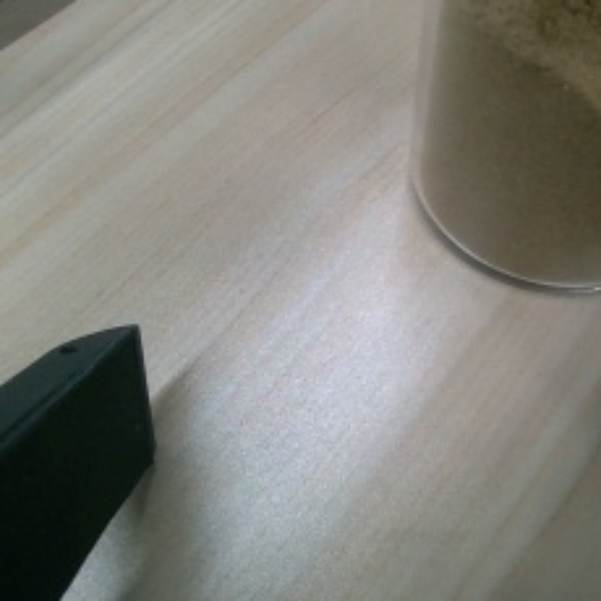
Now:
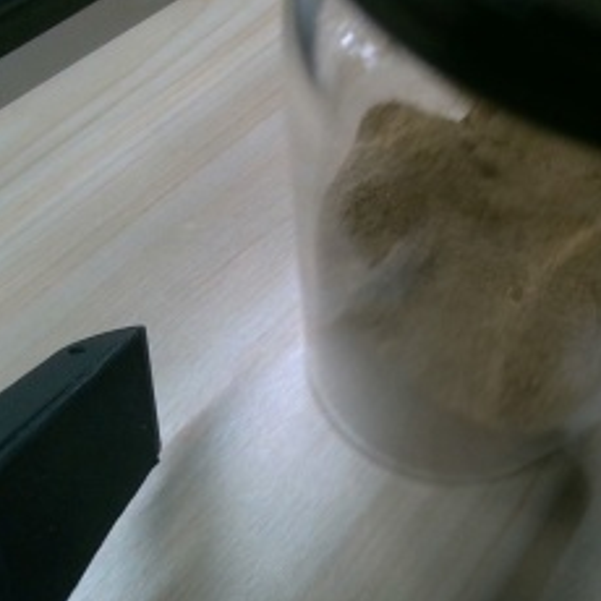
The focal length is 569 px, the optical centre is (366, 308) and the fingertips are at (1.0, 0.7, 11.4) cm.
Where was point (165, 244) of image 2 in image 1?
[258, 102]
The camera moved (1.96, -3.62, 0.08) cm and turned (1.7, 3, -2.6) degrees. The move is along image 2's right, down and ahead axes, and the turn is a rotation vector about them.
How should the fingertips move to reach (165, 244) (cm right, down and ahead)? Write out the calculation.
Match in image 1: (258, 102)
Lens distortion: small
Corrected for the turn = (258, 102) rotated by (-1.7, -3, 2.6) degrees = (237, 113)
Shift in y = 113 - 244 = -131 px
Pixels from centre = 113 - 308 = -195 px
Depth = (focal length * move down - pixels from centre * move ahead) / shift = (569 * (-3.62) - (-195) * 0.08) / (-131) = (-2059.78 - (-15.6)) / (-131) = -2044.18 / (-131) = 15.6 cm
Right of the camera = (x - centre x) * depth / focal length = (165 - 366) * 15.6 / 569 = -5.5 cm
Down from the camera = (y - centre y) * depth / focal length = (244 - 308) * 15.6 / 569 = -1.8 cm
Offset = (right, down, depth) - fingertips = (-5.5, -1.8, 15.6) - (1.0, 0.7, 11.4) = (-6.5, -2.5, 4.2) cm
Is that point where the fingertips would close? no
